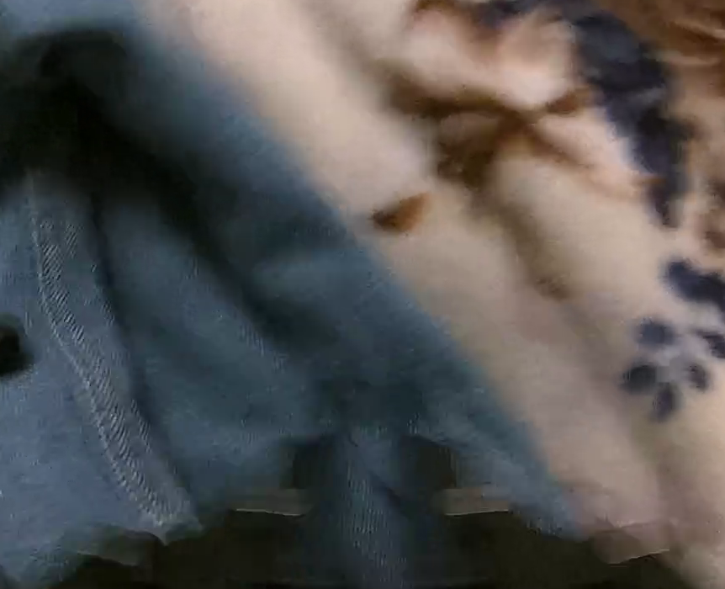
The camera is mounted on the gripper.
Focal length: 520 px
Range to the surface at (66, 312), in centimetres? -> Around 11.4 cm.
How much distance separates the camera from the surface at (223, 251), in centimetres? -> Around 11.3 cm.
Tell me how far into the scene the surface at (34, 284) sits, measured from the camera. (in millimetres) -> Around 114 mm.
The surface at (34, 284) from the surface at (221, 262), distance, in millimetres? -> Around 53 mm.
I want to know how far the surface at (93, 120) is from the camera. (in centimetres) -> Around 12.2 cm.
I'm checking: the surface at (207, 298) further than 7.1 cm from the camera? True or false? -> True.
